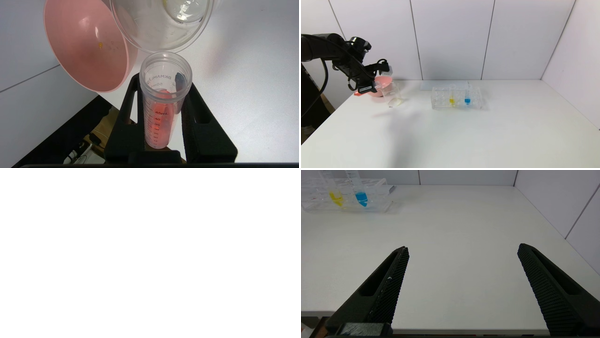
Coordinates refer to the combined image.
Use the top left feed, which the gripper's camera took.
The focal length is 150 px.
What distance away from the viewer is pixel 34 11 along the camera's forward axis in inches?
10.31

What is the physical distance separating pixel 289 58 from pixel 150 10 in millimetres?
175

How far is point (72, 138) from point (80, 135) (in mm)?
66

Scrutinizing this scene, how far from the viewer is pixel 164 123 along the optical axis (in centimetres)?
11.6

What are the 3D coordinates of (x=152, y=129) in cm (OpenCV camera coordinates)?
(0.3, 4.0, 12.9)

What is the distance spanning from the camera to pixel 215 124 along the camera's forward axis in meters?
0.076

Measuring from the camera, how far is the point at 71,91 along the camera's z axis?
0.559 meters

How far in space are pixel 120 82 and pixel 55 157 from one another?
1026 millimetres

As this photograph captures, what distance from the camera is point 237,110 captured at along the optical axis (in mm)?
238

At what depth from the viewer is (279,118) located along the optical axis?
8.48 inches

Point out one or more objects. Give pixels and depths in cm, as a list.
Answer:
- red tube (161, 112): 10.3 cm

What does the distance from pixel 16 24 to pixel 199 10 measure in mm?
293

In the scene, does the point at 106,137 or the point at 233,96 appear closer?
the point at 233,96

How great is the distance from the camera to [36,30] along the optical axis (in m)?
0.289

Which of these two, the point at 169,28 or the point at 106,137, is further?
the point at 106,137

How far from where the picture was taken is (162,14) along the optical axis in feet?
0.672

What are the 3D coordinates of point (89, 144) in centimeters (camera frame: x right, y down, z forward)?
(-100.9, 106.5, 259.8)
